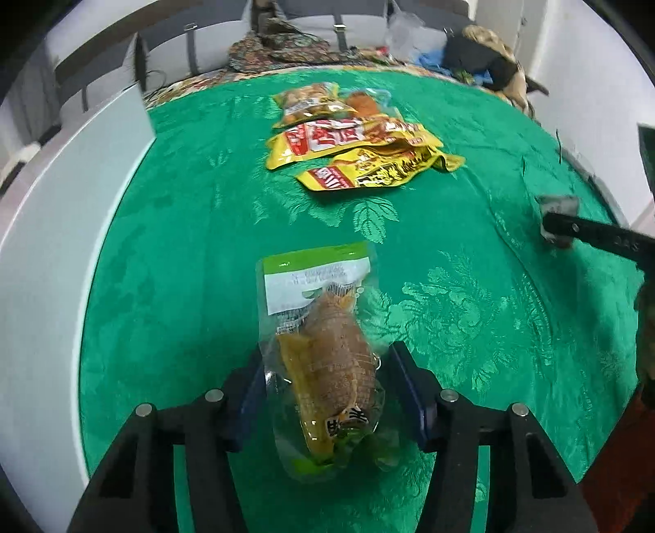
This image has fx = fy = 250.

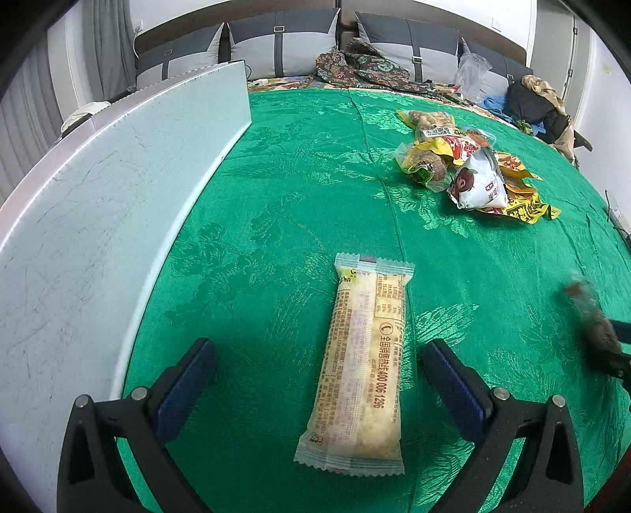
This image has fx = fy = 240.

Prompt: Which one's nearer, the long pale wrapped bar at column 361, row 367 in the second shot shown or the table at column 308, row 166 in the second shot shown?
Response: The long pale wrapped bar.

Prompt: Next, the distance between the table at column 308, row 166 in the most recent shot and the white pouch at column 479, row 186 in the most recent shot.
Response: ~15 centimeters.

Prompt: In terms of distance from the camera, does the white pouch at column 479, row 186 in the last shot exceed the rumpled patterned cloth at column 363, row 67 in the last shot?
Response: No.

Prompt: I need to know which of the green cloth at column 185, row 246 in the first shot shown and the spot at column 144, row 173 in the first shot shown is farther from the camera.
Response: The spot at column 144, row 173 in the first shot shown.

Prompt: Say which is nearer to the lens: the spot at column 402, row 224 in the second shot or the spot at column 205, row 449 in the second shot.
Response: The spot at column 205, row 449 in the second shot.

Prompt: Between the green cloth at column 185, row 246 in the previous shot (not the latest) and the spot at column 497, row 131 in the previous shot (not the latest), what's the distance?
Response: ~47 centimeters.

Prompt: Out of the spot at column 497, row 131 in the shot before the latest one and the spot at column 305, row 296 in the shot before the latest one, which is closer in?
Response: The spot at column 305, row 296 in the shot before the latest one.

